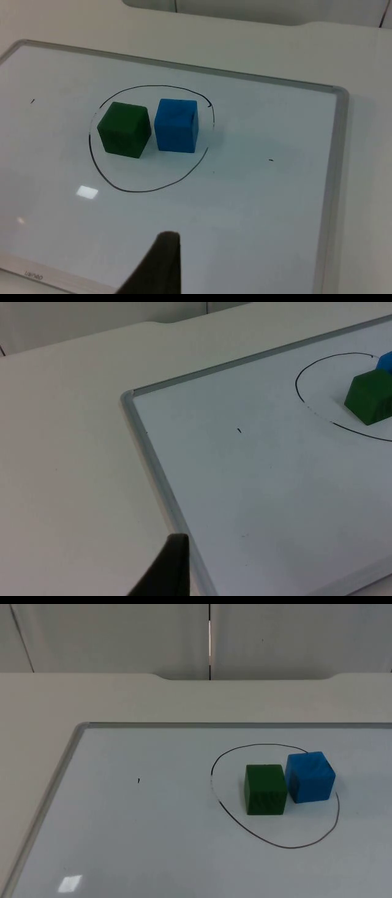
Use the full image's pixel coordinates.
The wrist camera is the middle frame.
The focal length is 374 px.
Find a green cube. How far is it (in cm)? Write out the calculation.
Position in the image: (370, 396)
Endpoints: (368, 372), (368, 425)
Size in pixels = 425 - 372 = 53 px
Real size ≈ 7.1 cm
Distance = focal length · real size / size in pixels = 374 · 7.1 / 53 = 50.1 cm
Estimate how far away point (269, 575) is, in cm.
38.6
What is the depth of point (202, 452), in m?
0.500
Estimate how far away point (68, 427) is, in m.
0.547
